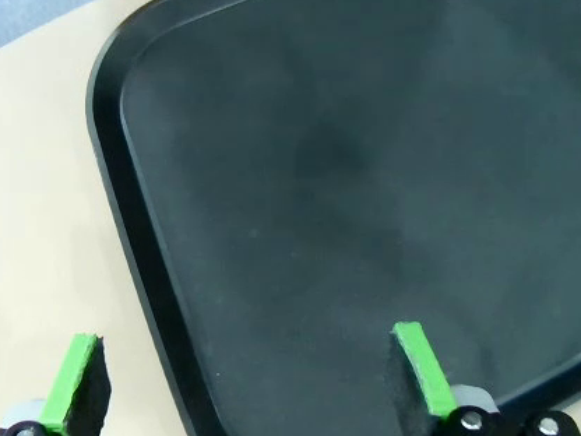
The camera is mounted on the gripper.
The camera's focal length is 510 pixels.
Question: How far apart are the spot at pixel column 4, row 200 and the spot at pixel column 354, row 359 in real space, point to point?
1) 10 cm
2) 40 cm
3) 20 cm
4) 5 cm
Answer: 3

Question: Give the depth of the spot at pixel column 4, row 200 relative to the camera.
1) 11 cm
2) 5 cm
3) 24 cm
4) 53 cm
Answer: 3

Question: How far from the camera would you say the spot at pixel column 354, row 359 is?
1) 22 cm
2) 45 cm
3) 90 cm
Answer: 1

